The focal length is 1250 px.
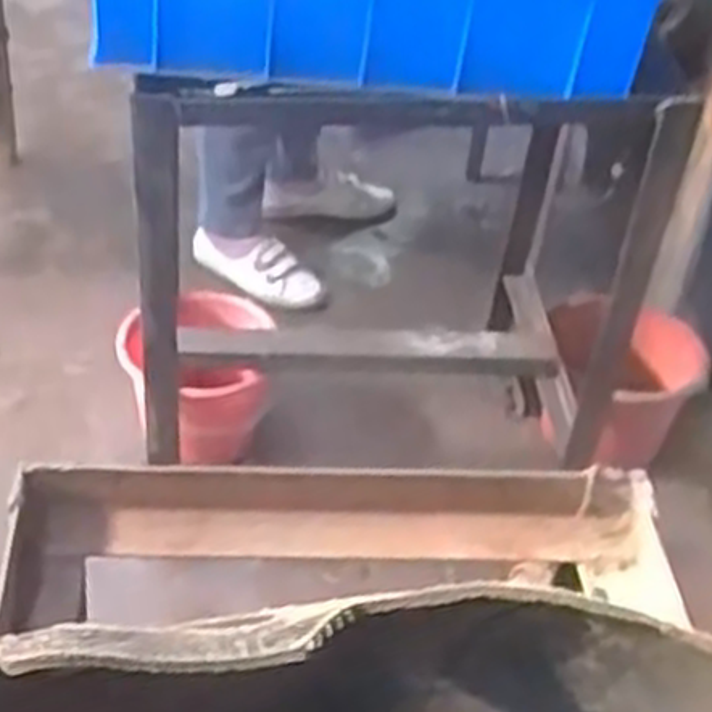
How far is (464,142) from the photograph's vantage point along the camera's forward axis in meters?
2.447

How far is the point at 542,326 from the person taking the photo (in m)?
1.748

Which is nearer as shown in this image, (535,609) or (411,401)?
(535,609)

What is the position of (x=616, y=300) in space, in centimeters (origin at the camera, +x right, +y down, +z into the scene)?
(27.2, -5.9, 134.7)

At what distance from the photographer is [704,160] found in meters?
1.741

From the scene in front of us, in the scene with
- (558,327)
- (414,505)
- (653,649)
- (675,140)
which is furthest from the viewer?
(558,327)

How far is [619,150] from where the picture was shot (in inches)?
71.68

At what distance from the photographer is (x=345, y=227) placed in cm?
226.4

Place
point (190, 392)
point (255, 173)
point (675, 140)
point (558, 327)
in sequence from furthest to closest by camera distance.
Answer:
point (255, 173) > point (558, 327) > point (190, 392) > point (675, 140)

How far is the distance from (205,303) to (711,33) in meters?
0.730

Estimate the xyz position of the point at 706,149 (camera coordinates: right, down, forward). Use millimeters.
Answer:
(469, -279, 1735)

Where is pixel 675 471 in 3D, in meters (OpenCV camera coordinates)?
(0.439, 0.159, 1.779)

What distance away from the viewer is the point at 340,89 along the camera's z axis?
1150mm

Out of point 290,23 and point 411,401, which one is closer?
point 290,23

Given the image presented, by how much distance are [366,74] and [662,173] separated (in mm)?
309

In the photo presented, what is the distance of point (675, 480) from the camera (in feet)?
5.847

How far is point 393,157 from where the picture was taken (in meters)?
2.477

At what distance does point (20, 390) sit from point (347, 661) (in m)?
1.389

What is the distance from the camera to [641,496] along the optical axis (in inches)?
29.85

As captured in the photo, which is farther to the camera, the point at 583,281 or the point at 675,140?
the point at 583,281

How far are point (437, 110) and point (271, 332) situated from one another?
1.656ft

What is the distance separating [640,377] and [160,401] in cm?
64.7

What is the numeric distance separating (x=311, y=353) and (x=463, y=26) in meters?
0.581
